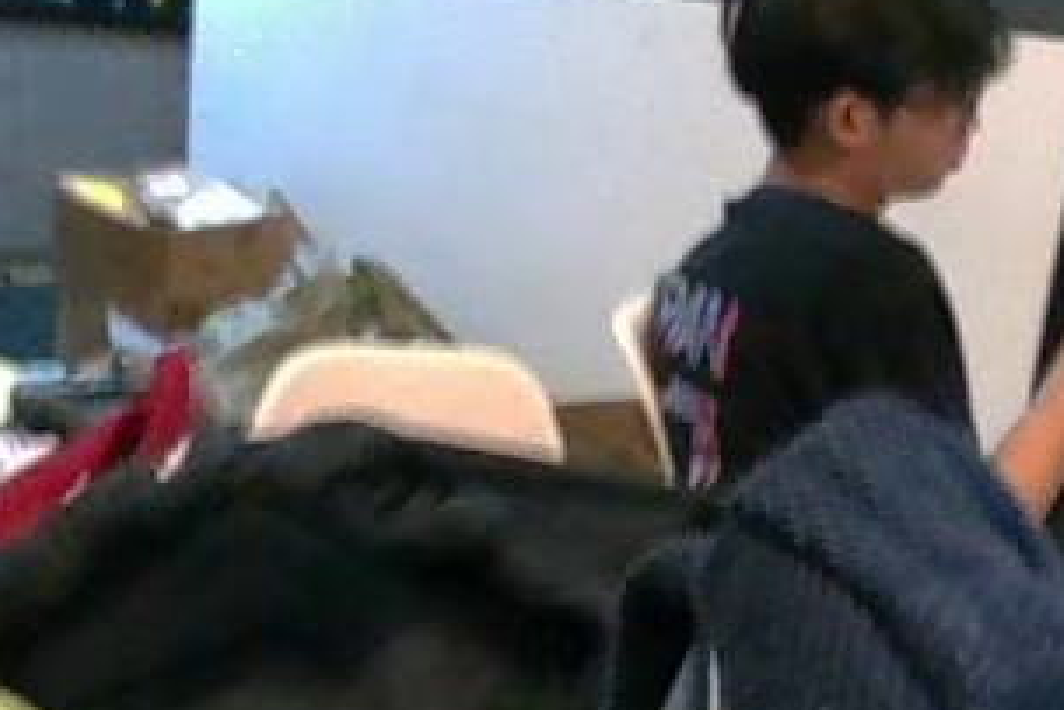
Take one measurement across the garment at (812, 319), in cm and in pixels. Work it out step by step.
Physical size ≈ 26.0 cm
Edge pixels: (653, 356), (943, 290)
Apparent size = √((943 − 653)² + (356 − 290)²) = 297 px
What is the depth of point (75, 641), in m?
0.505
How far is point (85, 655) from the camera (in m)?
0.503
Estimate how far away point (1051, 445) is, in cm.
124.6
